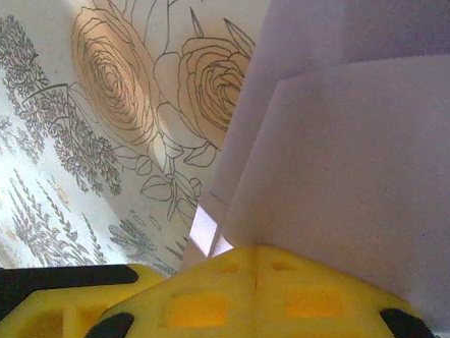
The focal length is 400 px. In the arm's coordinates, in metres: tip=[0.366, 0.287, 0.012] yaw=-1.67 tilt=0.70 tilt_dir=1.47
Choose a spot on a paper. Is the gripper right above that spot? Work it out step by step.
Paper: pixel (414, 174)
Spot straight below the gripper: (257, 264)
Offset right in the picture: about 0.031 m
Offset up in the picture: about 0.039 m
Picture right, in the arm's axes = (cos(yaw), sin(yaw)) = (cos(-1.67), sin(-1.67)) = (-0.099, -0.995)
Picture up, in the arm's axes = (-sin(yaw), cos(yaw)) = (0.995, -0.099)
Move = offset right * picture right + offset up * picture up = 0.031 * (-0.099, -0.995) + 0.039 * (0.995, -0.099) = (0.036, -0.035) m
Goal = tip + move = (0.366, 0.287) + (0.036, -0.035) = (0.402, 0.252) m
Length of the move = sqrt(0.036^2 + (-0.035)^2) = 0.050 m
Lined up (within 0.02 m)? 0.050 >= 0.02, so no
